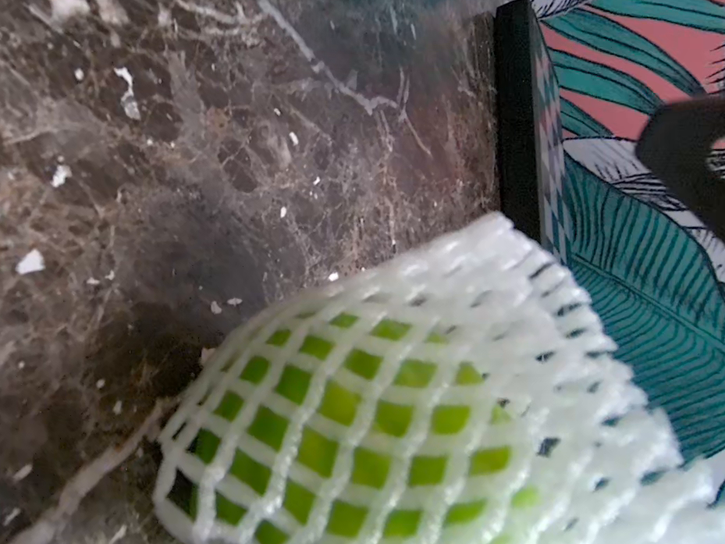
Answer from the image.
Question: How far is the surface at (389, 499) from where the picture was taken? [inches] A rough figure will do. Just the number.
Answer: 4

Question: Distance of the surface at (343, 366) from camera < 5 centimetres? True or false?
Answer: False.

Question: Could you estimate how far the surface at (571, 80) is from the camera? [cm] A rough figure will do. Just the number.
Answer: 71

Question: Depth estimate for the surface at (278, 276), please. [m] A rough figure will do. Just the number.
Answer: 0.18

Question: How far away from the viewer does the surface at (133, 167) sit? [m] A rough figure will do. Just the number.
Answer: 0.12

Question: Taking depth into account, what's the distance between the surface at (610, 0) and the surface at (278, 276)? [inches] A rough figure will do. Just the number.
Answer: 26

